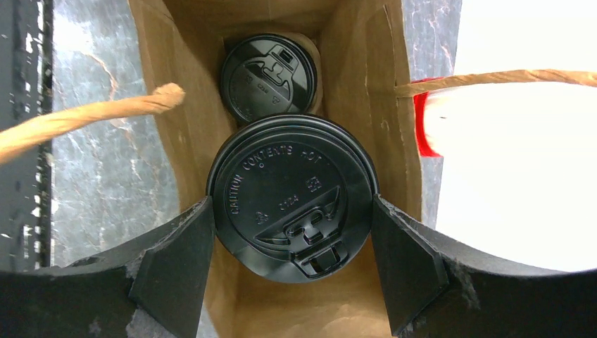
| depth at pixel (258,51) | 26.0 cm |
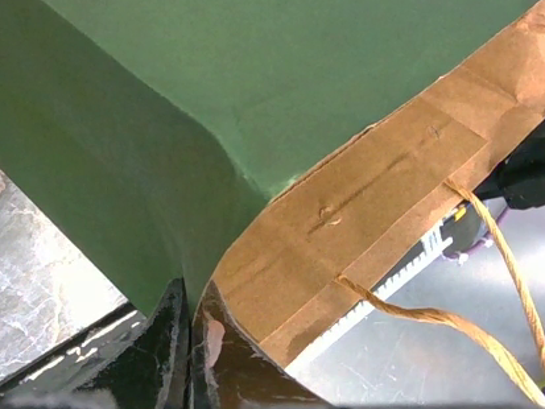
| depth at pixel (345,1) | 10.7 cm |
